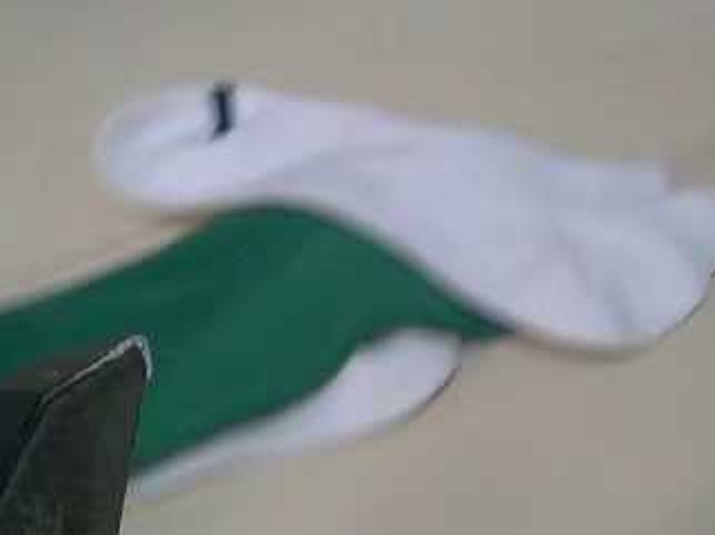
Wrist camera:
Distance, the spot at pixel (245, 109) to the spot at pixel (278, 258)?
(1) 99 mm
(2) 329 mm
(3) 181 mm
1
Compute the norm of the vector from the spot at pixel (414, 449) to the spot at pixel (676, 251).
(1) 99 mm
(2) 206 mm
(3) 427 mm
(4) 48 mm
1
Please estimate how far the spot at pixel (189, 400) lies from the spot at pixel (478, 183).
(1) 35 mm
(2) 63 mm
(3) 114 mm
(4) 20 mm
3
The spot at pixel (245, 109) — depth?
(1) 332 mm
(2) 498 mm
1
